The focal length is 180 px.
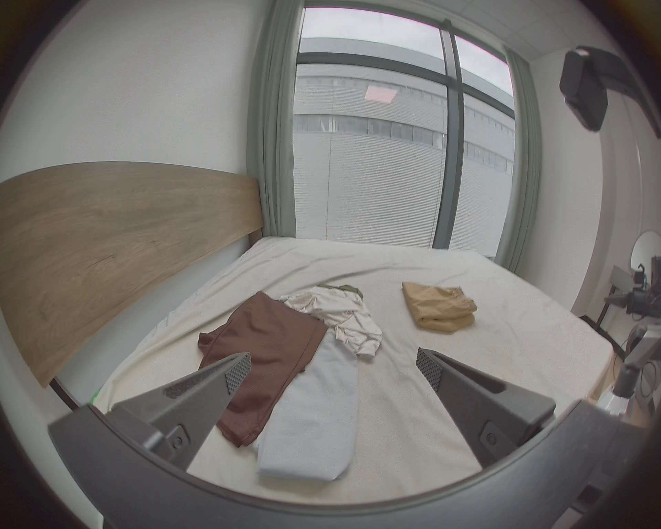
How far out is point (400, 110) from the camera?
1159 millimetres

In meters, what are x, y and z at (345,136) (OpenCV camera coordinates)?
(0.124, -1.032, 1.248)

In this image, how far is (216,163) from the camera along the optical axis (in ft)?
2.585

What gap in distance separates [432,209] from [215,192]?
5.450 ft

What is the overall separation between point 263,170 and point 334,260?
860 millimetres

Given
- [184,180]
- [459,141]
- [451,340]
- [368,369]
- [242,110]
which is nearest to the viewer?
[368,369]

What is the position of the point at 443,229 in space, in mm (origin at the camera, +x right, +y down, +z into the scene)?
(1024, -318, 1437)

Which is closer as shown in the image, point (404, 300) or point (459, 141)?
point (404, 300)

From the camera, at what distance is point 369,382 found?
34.2 centimetres

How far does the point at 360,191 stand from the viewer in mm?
1398

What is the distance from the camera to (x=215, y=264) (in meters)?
0.800

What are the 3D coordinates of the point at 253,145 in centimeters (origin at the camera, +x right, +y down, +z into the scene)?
(-56.5, -88.0, 110.7)

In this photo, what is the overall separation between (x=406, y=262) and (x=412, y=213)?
68.3 centimetres

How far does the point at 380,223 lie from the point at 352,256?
594 mm

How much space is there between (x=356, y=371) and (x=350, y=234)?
1.254m

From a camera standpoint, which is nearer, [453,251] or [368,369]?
[368,369]

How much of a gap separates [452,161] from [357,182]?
0.875 m

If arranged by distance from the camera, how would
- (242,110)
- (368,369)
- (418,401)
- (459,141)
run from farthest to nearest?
(459,141) → (242,110) → (368,369) → (418,401)

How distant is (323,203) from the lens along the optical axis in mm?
1425

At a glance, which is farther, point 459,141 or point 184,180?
point 459,141

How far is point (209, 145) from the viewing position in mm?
691

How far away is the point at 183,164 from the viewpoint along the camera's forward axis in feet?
1.788

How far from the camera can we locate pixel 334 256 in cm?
105.1
